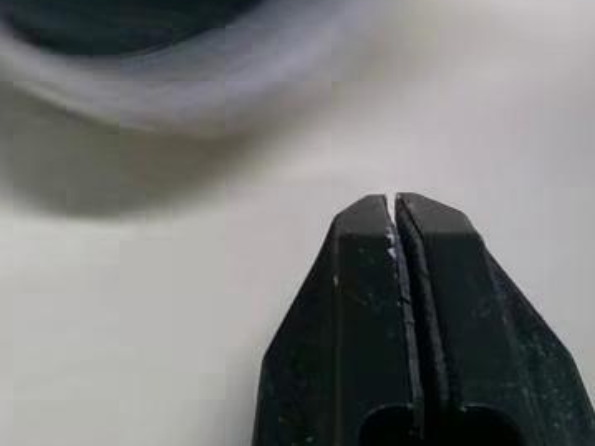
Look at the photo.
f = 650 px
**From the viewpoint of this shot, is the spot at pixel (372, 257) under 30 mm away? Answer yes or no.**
no

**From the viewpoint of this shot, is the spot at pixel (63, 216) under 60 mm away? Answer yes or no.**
no

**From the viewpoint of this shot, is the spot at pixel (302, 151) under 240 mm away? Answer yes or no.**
yes

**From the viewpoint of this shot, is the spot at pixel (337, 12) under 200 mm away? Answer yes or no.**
yes

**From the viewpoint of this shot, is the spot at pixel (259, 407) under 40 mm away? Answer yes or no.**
no

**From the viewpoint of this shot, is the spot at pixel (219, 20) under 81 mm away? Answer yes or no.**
no

